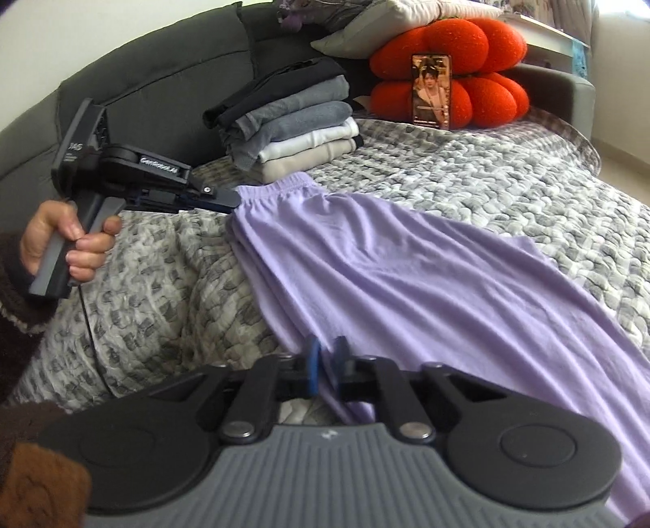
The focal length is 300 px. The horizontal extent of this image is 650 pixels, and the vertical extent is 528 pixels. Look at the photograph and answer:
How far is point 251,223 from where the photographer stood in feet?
0.80

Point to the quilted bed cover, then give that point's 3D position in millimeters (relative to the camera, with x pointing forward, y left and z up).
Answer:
(508, 175), at (272, -194, 102)

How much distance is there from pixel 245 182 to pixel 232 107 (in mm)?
124

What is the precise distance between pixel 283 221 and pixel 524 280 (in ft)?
0.60

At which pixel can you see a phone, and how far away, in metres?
[431,91], 0.420 metres

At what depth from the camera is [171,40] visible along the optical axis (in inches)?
19.80

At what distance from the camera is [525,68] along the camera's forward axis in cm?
45.6

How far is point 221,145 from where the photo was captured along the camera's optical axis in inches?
23.85

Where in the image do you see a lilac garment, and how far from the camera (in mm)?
[406, 268], 185 mm

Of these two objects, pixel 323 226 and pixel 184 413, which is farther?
pixel 323 226

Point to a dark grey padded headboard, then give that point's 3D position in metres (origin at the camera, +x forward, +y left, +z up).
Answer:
(163,81), at (0.522, 0.377, 0.435)

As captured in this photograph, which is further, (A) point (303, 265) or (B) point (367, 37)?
(B) point (367, 37)

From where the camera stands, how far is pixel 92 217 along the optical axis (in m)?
0.18

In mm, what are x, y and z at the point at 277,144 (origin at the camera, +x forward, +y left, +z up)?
(390, 68, 175)

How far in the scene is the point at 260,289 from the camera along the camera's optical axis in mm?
193

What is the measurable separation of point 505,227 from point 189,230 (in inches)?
12.61

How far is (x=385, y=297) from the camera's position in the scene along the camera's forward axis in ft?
0.51

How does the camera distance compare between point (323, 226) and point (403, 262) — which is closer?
point (403, 262)

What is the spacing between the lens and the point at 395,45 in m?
0.44

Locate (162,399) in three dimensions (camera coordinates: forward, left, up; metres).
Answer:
(0.063, 0.041, -0.032)

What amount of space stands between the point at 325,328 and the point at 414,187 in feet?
0.65
